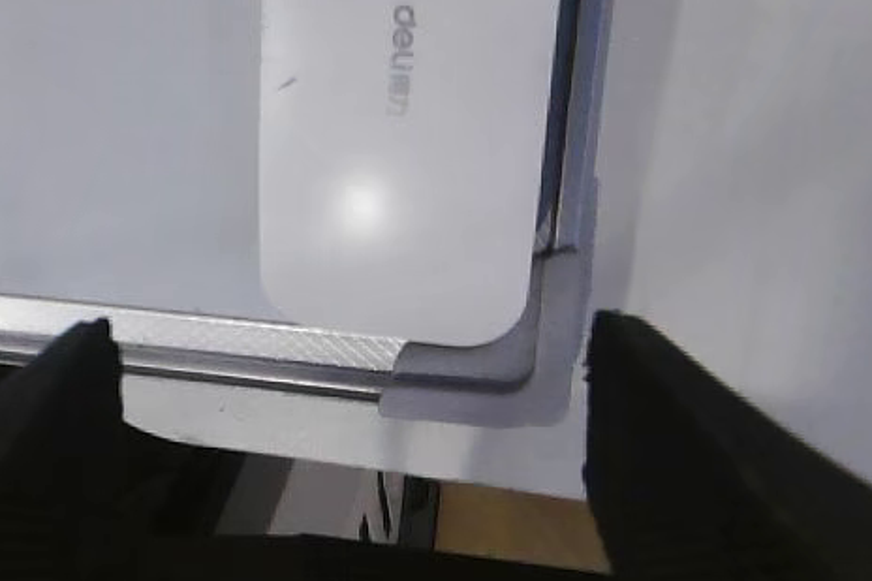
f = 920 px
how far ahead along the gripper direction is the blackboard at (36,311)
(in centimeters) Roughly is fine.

roughly 12 centimeters

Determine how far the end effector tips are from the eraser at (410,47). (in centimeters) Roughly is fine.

roughly 9 centimeters

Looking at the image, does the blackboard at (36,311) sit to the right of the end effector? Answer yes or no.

no

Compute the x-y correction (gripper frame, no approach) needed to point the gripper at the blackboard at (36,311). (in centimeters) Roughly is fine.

left: 8 centimeters / down: 6 centimeters

